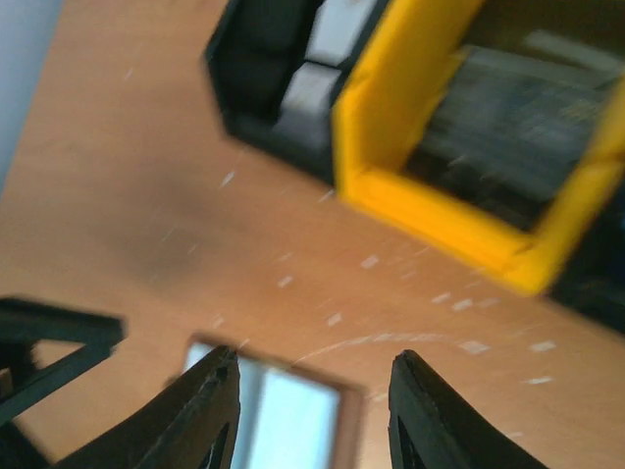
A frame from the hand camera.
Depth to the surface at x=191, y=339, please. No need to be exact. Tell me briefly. Along the camera's viewing axis, the surface at x=191, y=339 is 326 mm out.
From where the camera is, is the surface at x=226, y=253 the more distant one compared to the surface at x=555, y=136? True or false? True.
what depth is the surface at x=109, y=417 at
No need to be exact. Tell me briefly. The z-distance from the camera to the surface at x=109, y=417 is 362 mm.
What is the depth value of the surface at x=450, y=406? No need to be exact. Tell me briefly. The camera is separated from the surface at x=450, y=406 by 63 mm.
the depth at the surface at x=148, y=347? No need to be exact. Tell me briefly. The distance from the camera to the surface at x=148, y=347 is 350 mm.
